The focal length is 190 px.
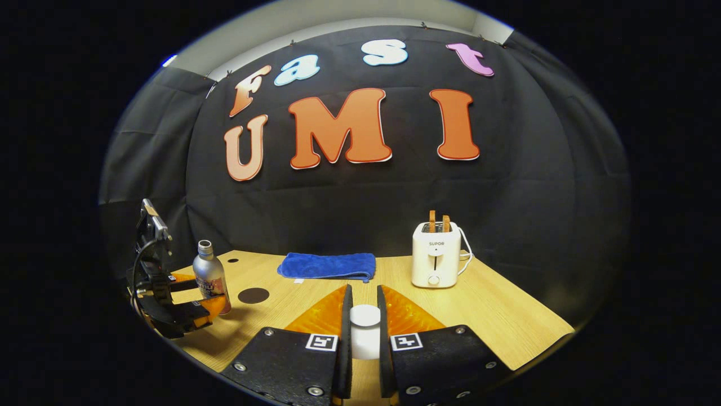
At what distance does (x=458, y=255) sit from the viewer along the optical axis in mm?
376

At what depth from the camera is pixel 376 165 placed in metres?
0.57

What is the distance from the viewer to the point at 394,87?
50.6cm

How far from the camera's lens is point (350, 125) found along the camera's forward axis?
0.56 metres

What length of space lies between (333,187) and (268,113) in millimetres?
483

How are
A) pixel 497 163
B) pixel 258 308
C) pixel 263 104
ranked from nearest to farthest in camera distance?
1. pixel 258 308
2. pixel 497 163
3. pixel 263 104

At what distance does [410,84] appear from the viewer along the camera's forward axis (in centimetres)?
49.2

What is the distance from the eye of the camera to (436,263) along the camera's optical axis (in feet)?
1.27

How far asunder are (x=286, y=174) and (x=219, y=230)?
22.04 inches

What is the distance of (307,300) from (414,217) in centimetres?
44.8

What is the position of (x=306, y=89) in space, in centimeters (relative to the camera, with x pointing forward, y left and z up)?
(56.1, 22.8, 55.0)

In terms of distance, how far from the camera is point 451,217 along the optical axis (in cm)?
57.6

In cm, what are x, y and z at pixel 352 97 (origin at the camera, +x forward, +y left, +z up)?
(53.7, 3.2, 45.0)

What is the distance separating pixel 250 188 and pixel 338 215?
0.41 m

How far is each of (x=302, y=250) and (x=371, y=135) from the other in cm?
56.0

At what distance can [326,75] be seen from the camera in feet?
1.77

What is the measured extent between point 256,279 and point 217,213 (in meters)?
0.51

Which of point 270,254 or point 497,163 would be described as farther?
point 270,254

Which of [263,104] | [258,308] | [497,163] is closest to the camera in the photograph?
[258,308]

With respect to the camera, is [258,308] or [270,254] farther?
[270,254]

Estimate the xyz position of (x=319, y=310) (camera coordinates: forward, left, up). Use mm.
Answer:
(102, 29, -79)

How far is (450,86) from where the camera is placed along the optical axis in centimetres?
45.8

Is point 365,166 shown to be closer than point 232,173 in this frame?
Yes
